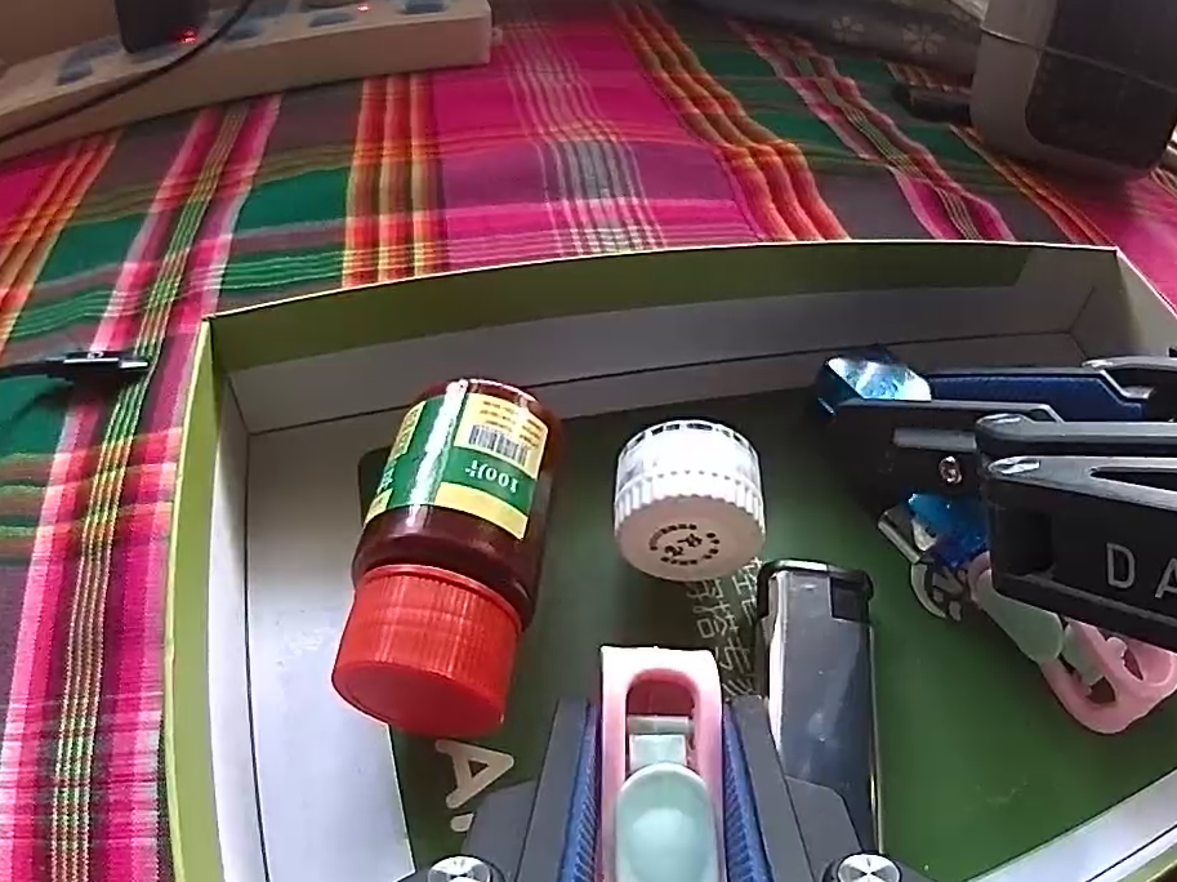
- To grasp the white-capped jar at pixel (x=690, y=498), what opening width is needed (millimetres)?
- 26 mm
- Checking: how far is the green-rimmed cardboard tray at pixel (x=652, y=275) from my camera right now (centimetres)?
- 16.4 cm
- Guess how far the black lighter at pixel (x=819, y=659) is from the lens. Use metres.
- 0.135 m
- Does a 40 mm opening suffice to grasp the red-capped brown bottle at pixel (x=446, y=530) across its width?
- Yep
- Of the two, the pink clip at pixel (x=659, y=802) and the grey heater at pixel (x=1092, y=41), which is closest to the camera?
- The pink clip
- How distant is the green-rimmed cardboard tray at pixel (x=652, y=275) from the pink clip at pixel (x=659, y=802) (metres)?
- 0.108 m
